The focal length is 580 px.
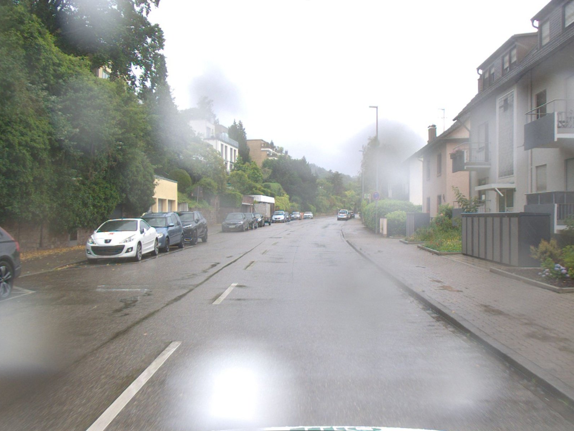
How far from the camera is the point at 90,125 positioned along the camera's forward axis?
2346 cm

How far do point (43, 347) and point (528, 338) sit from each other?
19.4 feet

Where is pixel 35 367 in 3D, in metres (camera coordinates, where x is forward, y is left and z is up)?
(6.11, 2.61, -1.50)

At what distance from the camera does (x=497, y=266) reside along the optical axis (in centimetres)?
1427

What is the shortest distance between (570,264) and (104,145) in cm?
2025

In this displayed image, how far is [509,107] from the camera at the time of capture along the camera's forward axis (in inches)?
977

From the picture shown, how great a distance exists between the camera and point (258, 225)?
183 ft

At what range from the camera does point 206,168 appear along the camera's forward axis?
6360 centimetres

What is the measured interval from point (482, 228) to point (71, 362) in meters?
14.5

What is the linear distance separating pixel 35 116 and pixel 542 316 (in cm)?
1836

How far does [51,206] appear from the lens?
2273cm

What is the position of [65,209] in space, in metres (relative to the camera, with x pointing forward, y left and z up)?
(24.14, 9.12, 0.25)

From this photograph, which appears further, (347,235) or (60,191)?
(347,235)

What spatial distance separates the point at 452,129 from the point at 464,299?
30.9m

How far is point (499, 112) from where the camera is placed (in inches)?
1036

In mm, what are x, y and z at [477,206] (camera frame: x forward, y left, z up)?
(32103, -10655, 488)

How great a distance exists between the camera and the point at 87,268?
18077 millimetres

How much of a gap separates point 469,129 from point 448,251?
49.3 ft

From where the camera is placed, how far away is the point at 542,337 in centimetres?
716

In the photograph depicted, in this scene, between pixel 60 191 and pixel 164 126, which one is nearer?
pixel 60 191

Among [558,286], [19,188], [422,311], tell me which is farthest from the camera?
[19,188]

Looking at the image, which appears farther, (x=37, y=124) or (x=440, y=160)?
(x=440, y=160)

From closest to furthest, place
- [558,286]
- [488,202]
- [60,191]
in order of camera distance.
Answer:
1. [558,286]
2. [60,191]
3. [488,202]
